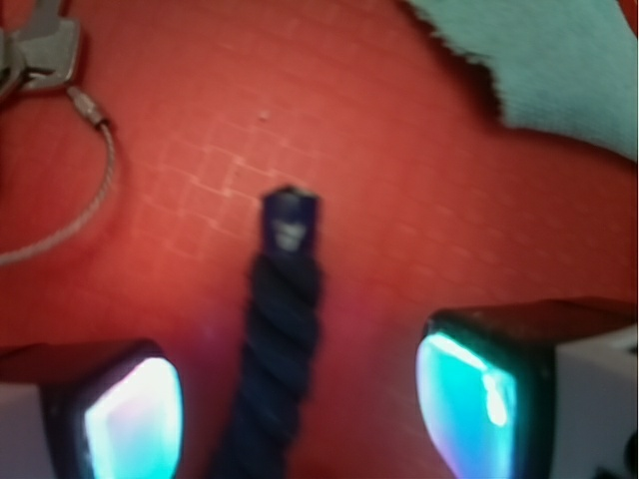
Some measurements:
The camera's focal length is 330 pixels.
**The point at [124, 86] is how far from the camera?**
about 8 cm

**Checking: how far is the point at [568, 67] from my camera right now?**
about 9 cm

**please estimate depth for the point at [90, 145]**
about 8 cm

**How far back from the lens is the point at [374, 186]?**
about 9 cm

**Depth to the point at [539, 36], please.**
about 9 cm

**Estimate the real-world distance between the point at [568, 67] and the point at [279, 47].**
about 8 cm

**What's the 3D distance the point at [374, 186] to the point at [539, 36]?**
about 7 cm

**does the point at [40, 248] sit further than 20 cm away from the lens**
no

